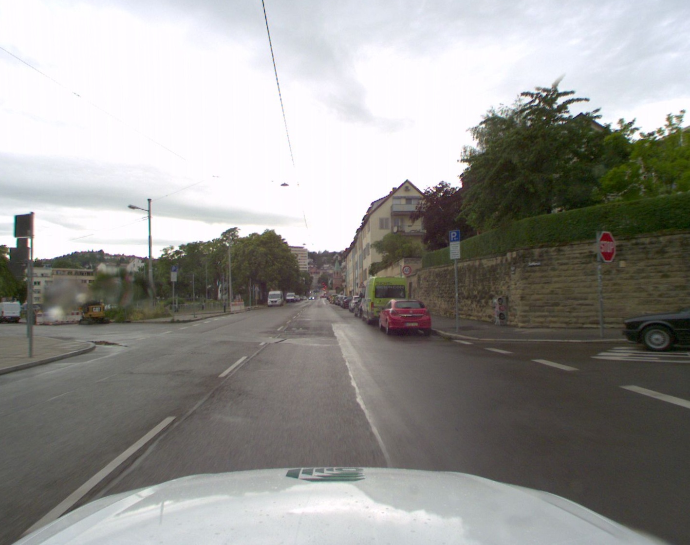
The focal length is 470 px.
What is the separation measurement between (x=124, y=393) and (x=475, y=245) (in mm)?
20187

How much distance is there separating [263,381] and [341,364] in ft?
7.84

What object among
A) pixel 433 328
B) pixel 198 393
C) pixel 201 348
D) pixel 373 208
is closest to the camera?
pixel 198 393

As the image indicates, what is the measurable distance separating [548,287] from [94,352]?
15.2 meters

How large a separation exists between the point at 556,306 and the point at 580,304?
2.48ft

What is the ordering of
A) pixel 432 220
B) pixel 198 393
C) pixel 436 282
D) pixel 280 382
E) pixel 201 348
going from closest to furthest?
pixel 198 393, pixel 280 382, pixel 201 348, pixel 436 282, pixel 432 220

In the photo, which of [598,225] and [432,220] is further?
[432,220]

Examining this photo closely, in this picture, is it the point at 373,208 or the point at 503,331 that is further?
the point at 373,208

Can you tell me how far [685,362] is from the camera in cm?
869

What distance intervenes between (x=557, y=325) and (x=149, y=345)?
13987 millimetres

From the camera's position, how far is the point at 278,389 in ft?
24.0

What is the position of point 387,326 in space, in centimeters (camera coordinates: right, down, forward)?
(160, 211, 1846)

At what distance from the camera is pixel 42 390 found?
770 centimetres

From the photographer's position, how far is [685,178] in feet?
52.0

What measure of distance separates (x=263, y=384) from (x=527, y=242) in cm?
1382

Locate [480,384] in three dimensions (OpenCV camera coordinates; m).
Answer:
(2.11, 1.74, 7.49)

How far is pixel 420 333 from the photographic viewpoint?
1859 centimetres

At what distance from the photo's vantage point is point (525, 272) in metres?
17.7

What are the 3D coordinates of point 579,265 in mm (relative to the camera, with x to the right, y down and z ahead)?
(8041, -211, 16790)

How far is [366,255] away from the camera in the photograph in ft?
254

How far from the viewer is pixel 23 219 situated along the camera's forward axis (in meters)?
12.0

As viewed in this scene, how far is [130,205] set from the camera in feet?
122

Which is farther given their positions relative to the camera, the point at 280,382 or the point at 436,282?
the point at 436,282
